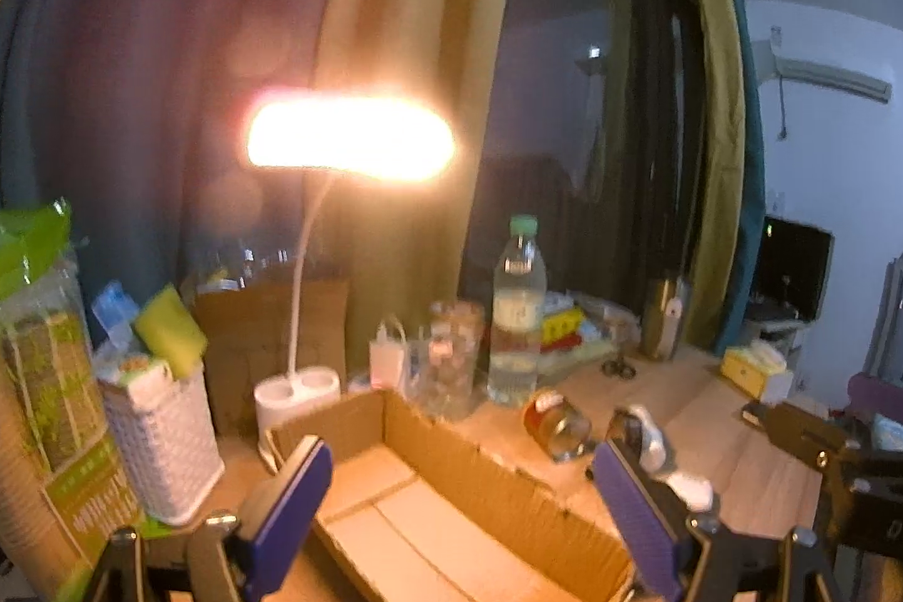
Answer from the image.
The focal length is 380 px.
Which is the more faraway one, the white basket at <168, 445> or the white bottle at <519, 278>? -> white bottle
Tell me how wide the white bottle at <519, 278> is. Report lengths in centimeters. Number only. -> 5.9
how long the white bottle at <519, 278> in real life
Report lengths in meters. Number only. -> 0.238
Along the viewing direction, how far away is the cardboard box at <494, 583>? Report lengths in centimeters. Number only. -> 23.7
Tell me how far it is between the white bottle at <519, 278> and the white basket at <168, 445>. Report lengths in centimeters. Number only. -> 38.9
